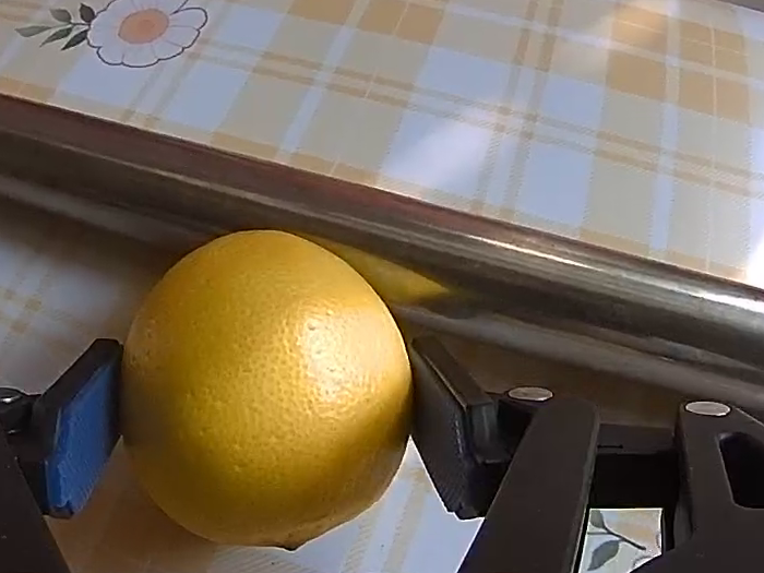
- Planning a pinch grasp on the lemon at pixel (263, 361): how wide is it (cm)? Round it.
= 4
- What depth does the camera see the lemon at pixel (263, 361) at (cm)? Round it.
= 11
